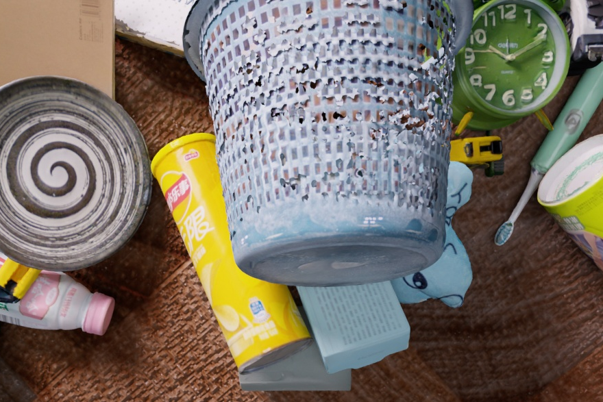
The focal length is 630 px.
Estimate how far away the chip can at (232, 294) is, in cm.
56.2
